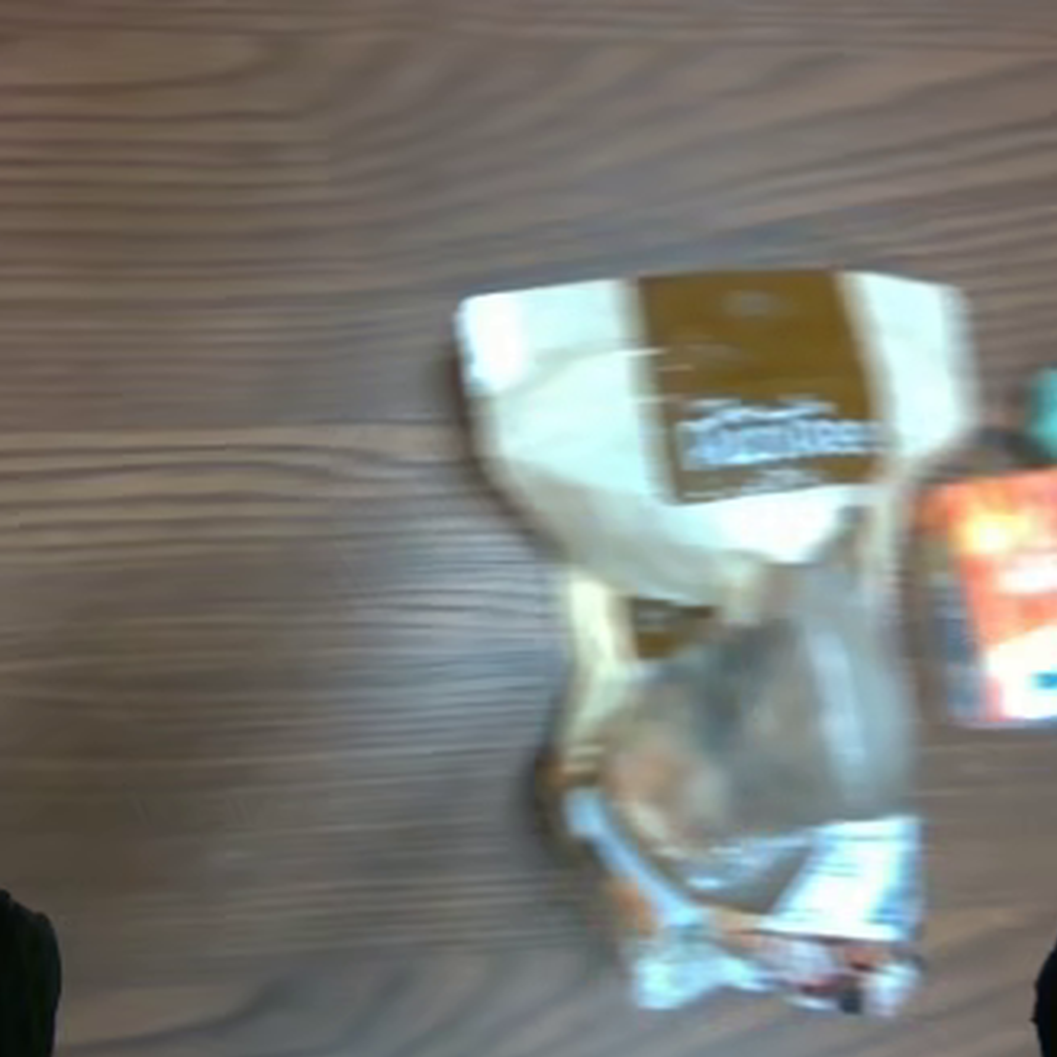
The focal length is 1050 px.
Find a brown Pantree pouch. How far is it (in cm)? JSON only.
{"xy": [717, 414], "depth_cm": 27.7}
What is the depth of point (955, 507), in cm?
31.6
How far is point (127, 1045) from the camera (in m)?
0.30
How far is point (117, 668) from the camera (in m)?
0.30
